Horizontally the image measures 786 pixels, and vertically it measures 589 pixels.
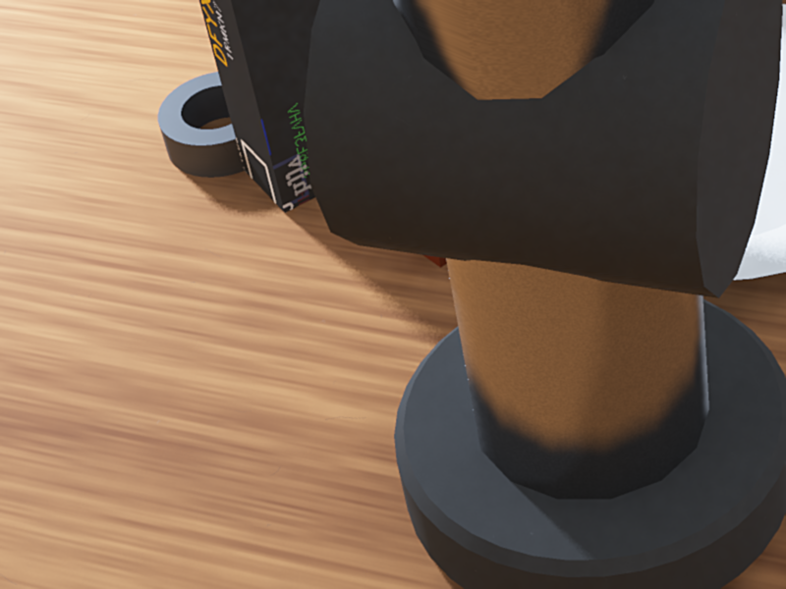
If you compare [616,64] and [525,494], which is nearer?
[616,64]

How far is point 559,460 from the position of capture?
2.133 ft

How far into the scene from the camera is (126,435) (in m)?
0.766

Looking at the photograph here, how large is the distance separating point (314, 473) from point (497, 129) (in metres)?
0.231

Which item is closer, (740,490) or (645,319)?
(645,319)

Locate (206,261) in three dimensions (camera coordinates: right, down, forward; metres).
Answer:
(-0.080, -0.014, 0.833)

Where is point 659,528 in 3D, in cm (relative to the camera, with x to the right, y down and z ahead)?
(8.9, 7.8, 64.9)

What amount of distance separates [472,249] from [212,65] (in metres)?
0.385

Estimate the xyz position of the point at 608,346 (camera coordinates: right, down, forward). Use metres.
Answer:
(0.068, 0.016, 0.612)

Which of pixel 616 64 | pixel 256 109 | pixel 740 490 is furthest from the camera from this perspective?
pixel 256 109

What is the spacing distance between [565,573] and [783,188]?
0.236 m

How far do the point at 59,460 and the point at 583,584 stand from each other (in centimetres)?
22.8

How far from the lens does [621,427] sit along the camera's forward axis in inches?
25.15

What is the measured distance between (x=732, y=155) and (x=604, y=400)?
0.101 metres

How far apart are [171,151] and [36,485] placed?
0.190m

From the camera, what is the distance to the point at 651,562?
643 millimetres

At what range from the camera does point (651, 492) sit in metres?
0.660

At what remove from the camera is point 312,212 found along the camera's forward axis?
0.846 meters

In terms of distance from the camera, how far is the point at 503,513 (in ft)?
2.176

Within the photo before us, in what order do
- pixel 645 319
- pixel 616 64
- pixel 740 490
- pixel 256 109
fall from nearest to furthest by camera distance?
1. pixel 616 64
2. pixel 645 319
3. pixel 740 490
4. pixel 256 109

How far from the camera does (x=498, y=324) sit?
61.6 centimetres

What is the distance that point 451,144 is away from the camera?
1.812 ft

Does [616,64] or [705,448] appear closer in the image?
[616,64]
